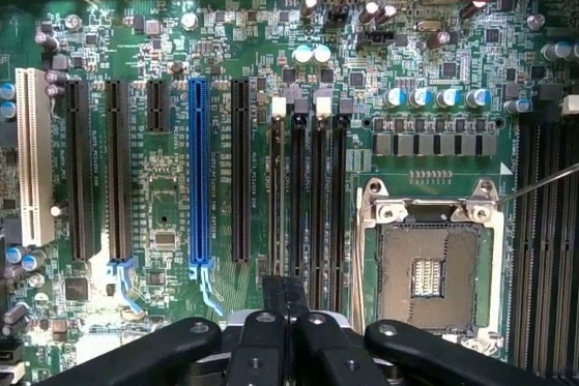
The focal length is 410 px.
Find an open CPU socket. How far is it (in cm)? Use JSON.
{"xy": [430, 271], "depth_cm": 20.7}
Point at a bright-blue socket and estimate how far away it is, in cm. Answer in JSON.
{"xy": [197, 174], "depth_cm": 20.1}
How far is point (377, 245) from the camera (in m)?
0.207
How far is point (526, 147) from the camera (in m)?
0.199
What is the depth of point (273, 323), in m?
0.109
